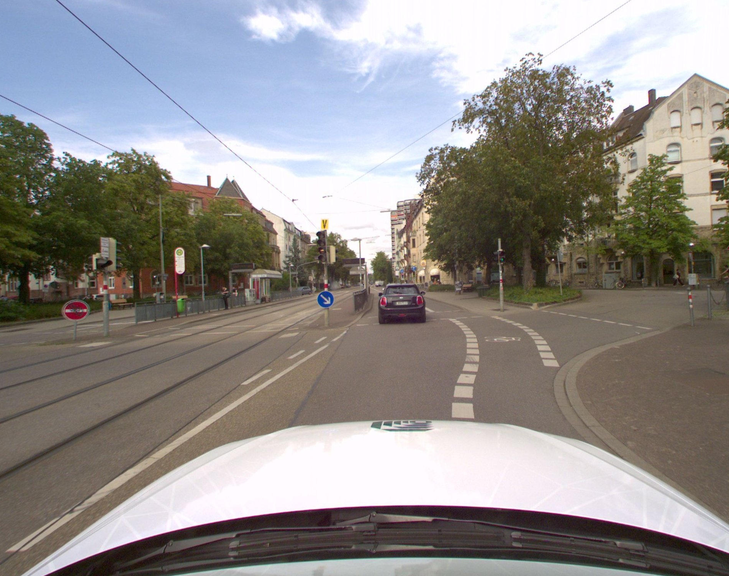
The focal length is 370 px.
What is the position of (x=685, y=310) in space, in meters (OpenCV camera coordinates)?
(11.96, 0.85, 12.83)

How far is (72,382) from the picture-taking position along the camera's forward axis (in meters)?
7.02

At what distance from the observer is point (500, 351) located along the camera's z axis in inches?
296

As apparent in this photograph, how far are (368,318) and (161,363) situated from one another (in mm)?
8527

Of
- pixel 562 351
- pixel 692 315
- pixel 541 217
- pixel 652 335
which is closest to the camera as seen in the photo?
pixel 562 351

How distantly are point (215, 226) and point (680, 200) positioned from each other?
5092 cm

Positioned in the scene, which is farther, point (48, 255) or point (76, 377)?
point (48, 255)

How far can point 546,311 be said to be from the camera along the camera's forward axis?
14.9 metres

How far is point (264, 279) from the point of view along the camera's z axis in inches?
1424

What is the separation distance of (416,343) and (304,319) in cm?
945

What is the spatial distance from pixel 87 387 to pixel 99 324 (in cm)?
1926

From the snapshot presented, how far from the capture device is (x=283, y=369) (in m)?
6.89

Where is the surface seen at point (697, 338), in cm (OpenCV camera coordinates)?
(729, 109, 751)

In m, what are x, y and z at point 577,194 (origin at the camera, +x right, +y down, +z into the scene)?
(10.75, -4.65, 17.71)

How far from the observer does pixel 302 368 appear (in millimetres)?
6837

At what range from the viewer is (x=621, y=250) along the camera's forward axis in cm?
3896

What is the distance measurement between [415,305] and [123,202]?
3741cm

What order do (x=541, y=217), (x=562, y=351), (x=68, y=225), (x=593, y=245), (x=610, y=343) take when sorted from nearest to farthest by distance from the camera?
1. (x=562, y=351)
2. (x=610, y=343)
3. (x=541, y=217)
4. (x=68, y=225)
5. (x=593, y=245)

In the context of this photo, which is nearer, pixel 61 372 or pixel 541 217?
pixel 61 372

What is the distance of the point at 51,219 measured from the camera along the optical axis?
86.3 ft

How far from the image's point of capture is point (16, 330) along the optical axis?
2023 centimetres

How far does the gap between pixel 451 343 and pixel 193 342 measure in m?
7.53
